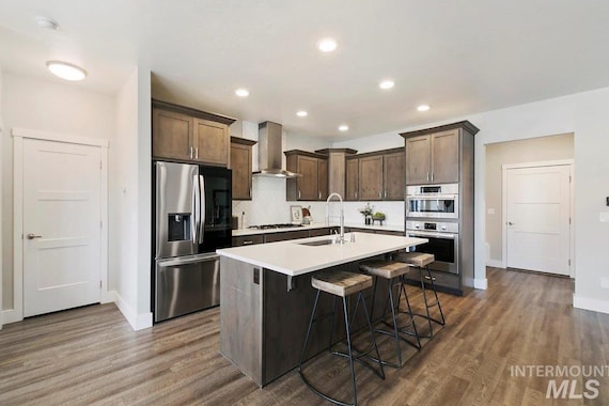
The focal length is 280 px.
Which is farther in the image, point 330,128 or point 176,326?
point 330,128

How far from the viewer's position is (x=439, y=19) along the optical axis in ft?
7.17

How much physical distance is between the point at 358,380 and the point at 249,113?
3.98 m

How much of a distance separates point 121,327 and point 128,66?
283 cm

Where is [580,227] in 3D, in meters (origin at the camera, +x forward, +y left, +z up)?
(3.74, -3.61, -0.31)

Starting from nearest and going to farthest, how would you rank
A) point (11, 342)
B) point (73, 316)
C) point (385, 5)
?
1. point (385, 5)
2. point (11, 342)
3. point (73, 316)

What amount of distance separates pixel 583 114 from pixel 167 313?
579 cm

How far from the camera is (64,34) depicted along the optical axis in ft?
7.88

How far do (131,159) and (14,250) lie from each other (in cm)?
174

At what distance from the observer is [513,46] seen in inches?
101

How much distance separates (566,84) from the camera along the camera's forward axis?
136 inches

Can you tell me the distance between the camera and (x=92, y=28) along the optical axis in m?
2.31

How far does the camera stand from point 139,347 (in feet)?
8.63

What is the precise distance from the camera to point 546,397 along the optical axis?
2.01 m

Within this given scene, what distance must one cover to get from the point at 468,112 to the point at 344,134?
229 cm

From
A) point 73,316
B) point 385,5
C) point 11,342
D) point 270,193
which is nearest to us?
point 385,5

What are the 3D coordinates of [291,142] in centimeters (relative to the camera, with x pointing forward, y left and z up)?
(592, 29, 128)

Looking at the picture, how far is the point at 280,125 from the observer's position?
5.21m

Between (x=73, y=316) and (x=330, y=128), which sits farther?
(x=330, y=128)

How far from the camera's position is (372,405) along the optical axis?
190 centimetres

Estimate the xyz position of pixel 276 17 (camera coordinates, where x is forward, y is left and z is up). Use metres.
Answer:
(2.15, 0.22, 1.42)

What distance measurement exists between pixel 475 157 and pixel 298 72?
3.34 metres
